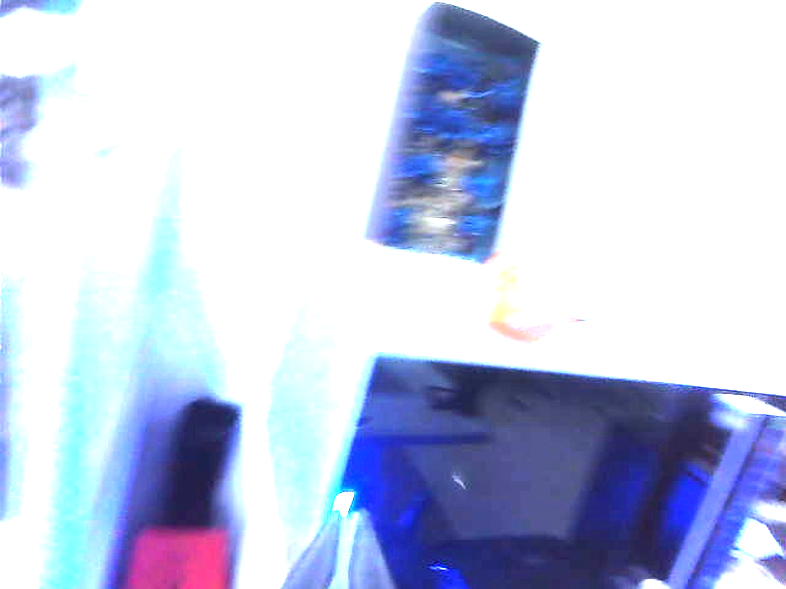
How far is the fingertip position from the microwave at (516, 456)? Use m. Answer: 0.355
